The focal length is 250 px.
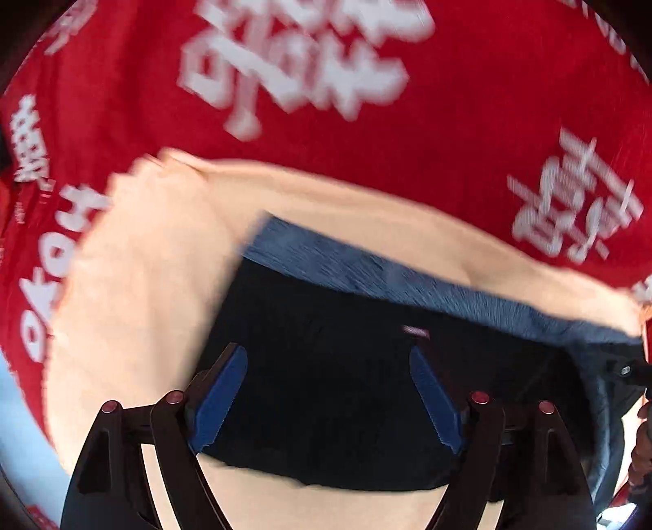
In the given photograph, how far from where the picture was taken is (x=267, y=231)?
224 mm

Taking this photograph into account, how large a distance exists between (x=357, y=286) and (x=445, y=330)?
0.100m

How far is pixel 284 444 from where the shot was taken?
171mm

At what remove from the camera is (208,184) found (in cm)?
26.0

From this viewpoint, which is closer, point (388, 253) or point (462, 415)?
point (462, 415)

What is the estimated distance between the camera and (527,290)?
0.796 ft

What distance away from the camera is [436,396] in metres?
0.081

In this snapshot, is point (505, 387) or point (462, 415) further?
point (505, 387)

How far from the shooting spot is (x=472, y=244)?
257mm

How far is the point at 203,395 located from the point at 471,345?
24.8 cm

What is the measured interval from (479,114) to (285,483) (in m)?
0.380

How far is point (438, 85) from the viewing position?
0.162 metres

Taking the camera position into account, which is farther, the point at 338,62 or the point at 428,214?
the point at 428,214

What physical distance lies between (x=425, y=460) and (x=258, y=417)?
162 millimetres

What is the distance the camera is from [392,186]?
0.850ft

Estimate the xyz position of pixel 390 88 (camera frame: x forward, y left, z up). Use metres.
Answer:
(0.174, -0.058, 0.168)

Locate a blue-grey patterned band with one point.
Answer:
(367, 273)

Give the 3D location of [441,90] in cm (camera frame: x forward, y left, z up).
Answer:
(16.4, -10.6, 16.8)

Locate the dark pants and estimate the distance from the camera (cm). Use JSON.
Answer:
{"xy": [338, 379], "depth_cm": 19.7}

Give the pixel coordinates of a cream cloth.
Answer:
(135, 285)
